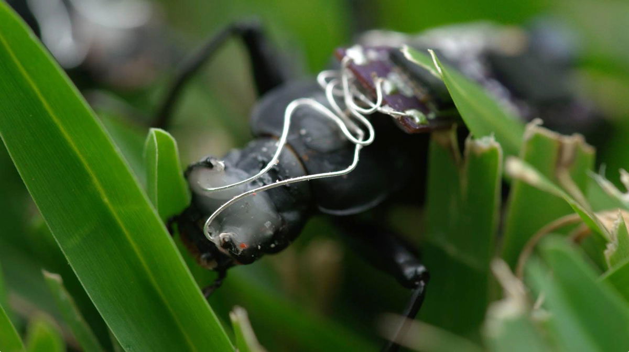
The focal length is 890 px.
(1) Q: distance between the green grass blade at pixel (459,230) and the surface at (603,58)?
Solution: 1.6 inches
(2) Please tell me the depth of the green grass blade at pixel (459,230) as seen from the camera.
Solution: 2.6 inches
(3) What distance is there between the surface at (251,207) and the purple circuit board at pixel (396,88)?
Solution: 0.6 inches
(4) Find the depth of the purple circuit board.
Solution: 2.6 inches
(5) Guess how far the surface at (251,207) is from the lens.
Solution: 2.3 inches
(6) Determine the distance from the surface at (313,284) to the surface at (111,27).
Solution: 1.6 inches
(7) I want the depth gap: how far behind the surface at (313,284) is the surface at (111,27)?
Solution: 0.9 inches
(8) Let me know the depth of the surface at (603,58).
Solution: 3.8 inches
